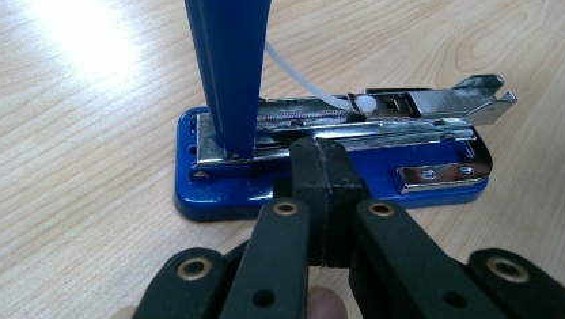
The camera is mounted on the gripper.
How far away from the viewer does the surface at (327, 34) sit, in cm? 19.0 cm
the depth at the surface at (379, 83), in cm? 16.9 cm
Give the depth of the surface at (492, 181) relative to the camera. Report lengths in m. 0.139 m
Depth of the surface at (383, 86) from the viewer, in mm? 168 mm
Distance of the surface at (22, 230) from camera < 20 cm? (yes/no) yes
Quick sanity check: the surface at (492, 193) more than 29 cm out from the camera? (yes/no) no
